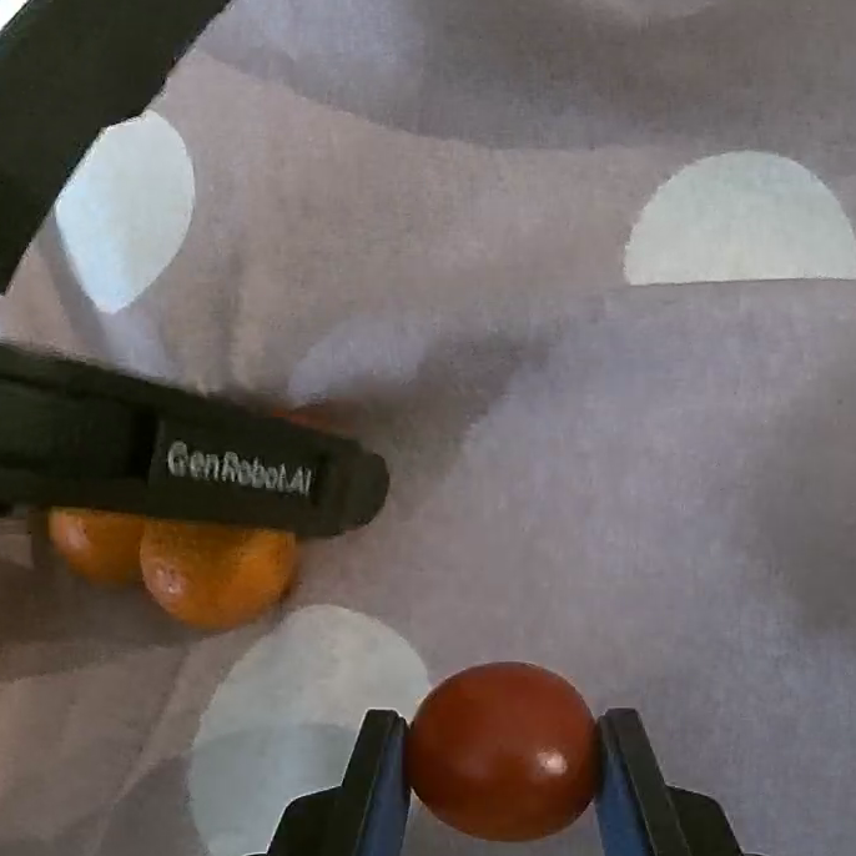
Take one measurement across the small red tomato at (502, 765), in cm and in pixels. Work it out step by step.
Actual size ≈ 2.8 cm
Endpoints: (502, 663), (502, 840)
Size in the image = 840 - 663 = 177 px
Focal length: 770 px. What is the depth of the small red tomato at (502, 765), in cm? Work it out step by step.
Distance from the camera = focal length × actual size / size in the image = 770 × 2.8 / 177 = 12.2 cm
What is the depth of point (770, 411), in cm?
16.2
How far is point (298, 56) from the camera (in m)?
0.200
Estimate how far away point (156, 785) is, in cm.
17.1
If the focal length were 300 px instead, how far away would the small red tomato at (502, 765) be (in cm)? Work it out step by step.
Distance from the camera = focal length × actual size / size in the image = 300 × 2.8 / 177 = 4.7 cm
